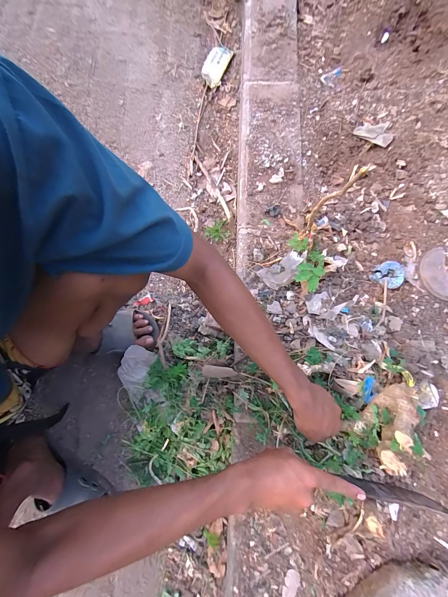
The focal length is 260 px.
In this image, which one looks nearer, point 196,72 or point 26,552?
point 26,552

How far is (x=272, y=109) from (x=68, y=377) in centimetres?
84.4

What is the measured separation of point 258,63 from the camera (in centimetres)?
72.9

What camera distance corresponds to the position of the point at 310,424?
0.382m

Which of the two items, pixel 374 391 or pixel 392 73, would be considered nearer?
pixel 374 391

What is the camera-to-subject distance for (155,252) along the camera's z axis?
10.72 inches

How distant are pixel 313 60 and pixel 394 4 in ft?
0.978

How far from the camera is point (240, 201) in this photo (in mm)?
627

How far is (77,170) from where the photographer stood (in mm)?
200

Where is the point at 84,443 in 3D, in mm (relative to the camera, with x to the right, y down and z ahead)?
(-316, 330, 594)

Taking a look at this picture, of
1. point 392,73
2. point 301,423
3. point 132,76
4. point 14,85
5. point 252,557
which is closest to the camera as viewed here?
point 14,85

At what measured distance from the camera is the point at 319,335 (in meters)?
0.510

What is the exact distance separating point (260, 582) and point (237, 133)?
104.8 cm

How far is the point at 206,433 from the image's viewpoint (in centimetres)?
54.0

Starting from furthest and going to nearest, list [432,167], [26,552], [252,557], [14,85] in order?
[432,167]
[252,557]
[26,552]
[14,85]

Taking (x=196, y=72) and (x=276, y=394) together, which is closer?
(x=276, y=394)

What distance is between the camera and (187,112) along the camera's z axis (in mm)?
832

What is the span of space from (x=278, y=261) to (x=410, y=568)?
57.8cm

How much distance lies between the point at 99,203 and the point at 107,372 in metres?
0.513

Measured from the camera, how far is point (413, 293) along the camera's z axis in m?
0.565

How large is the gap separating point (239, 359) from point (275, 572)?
0.366 metres

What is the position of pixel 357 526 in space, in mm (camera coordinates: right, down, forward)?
(228, 390, 445)

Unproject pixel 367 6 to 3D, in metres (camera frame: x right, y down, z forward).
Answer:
(0.431, -0.878, 0.785)
